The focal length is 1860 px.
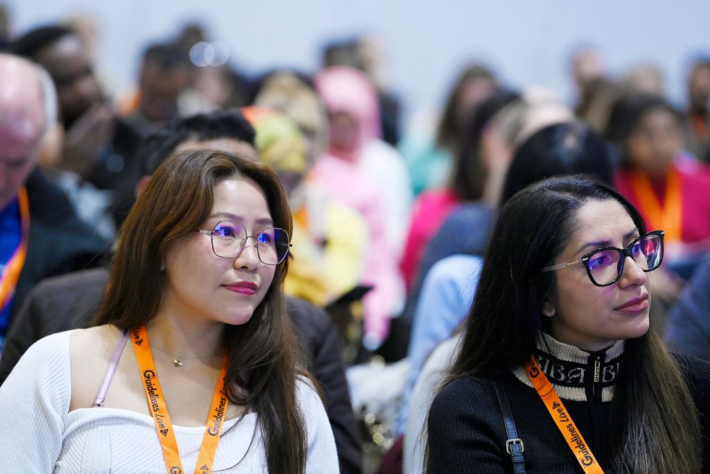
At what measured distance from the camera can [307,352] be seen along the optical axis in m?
5.32

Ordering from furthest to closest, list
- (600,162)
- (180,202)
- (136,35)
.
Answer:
1. (136,35)
2. (600,162)
3. (180,202)

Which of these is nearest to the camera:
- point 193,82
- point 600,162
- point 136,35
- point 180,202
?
point 180,202

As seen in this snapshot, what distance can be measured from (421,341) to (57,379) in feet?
8.09

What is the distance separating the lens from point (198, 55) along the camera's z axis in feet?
47.5

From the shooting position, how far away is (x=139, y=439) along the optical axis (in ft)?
13.6

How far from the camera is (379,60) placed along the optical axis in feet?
52.1

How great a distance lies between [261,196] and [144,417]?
682mm

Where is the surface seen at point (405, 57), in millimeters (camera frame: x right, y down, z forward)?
(497, -1775, 18391)

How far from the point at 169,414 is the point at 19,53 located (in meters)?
6.14

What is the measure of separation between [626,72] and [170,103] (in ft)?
17.0

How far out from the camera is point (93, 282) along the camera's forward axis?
5742 millimetres

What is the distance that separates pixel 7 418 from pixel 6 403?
4 cm

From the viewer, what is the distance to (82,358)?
4.27m

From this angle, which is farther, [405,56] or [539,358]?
[405,56]

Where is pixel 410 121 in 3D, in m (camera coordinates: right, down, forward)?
(0.50, -1.06, 17.00)

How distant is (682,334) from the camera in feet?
22.0

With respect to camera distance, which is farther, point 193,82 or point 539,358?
point 193,82

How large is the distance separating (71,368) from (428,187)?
9.65 m

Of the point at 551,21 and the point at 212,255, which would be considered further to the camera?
the point at 551,21

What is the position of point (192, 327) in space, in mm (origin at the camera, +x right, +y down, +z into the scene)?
(-396, 221, 4535)

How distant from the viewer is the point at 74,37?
1055 centimetres

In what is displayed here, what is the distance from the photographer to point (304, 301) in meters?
6.08
